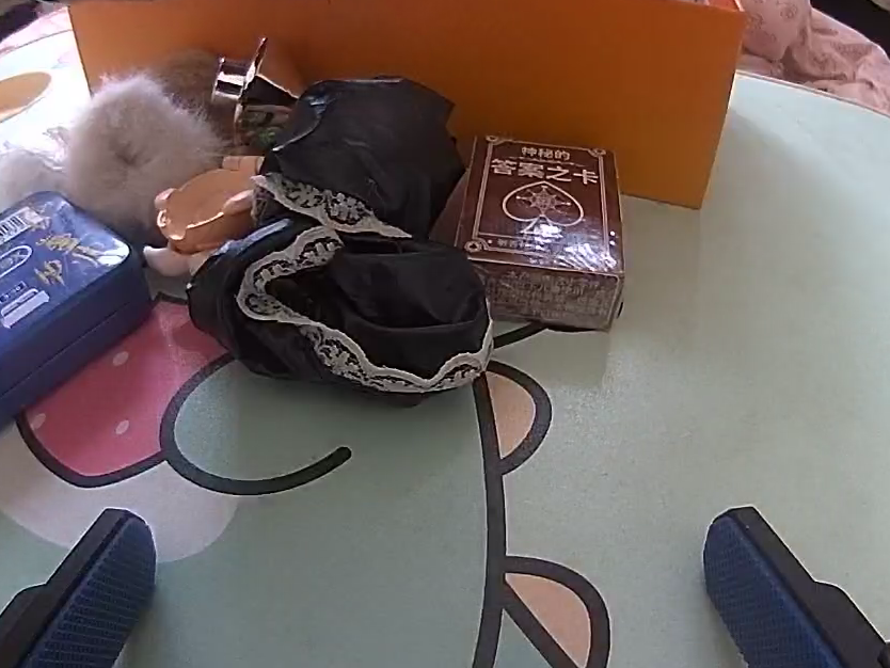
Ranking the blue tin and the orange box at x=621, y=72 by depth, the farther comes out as the orange box.
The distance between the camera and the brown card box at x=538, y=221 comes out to 7 inches.
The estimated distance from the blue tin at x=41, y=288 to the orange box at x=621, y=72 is 7 inches.
